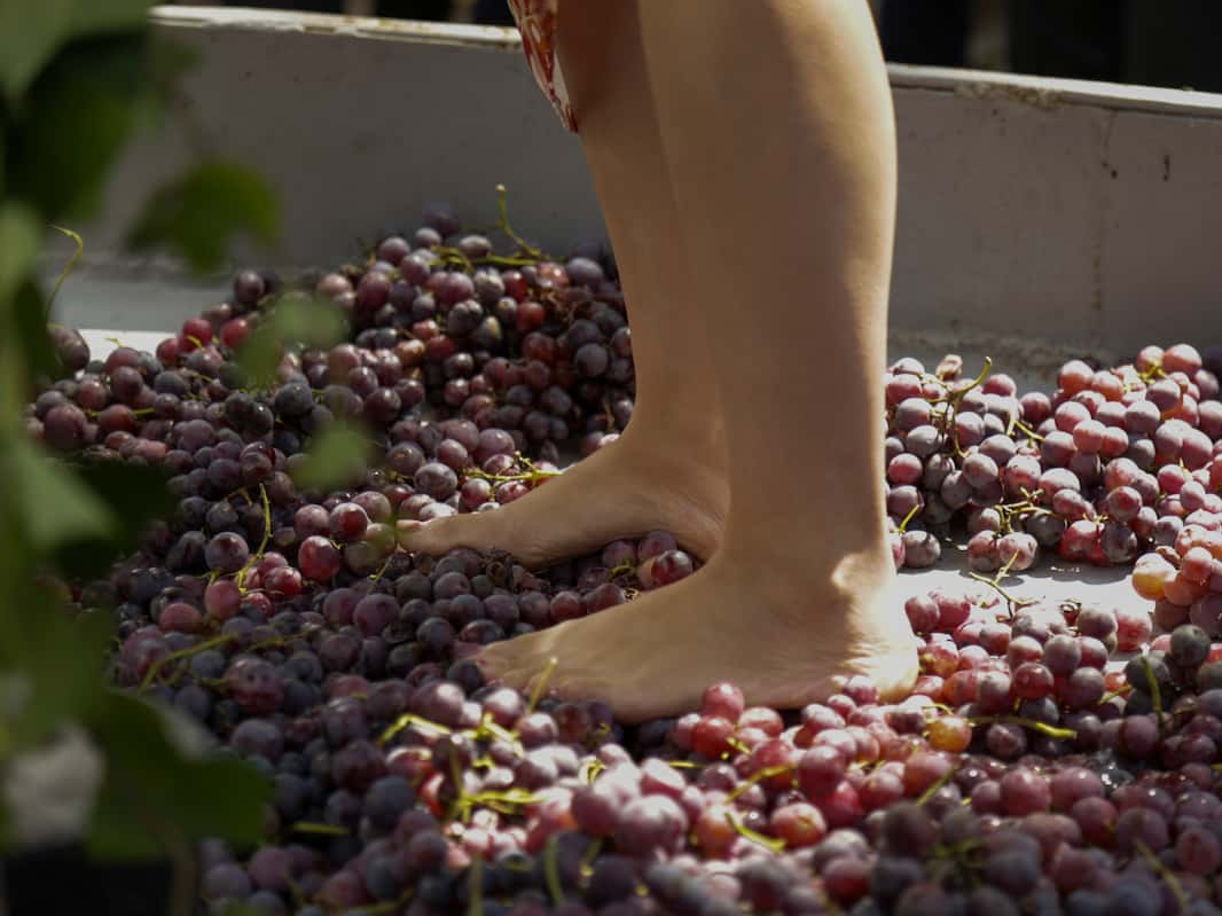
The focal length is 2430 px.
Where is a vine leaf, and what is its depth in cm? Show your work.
Location: (206, 213)
Endpoints: (130, 235), (273, 194)
Span in pixels = sqrt((273 - 130)^2 + (235 - 194)^2) = 149 px
Real span ≈ 6.0 cm
Depth = focal length * real span / span in pixels = 2430 * 6.0 / 149 = 97.9 cm
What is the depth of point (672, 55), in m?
1.417
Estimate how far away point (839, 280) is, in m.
1.410
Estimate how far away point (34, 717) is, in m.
0.943
